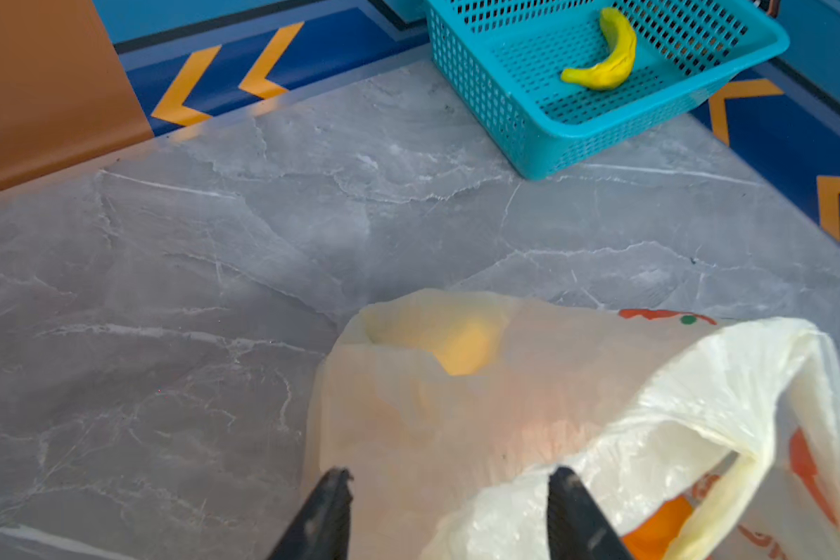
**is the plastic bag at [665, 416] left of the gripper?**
No.

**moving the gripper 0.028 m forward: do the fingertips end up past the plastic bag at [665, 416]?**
No.

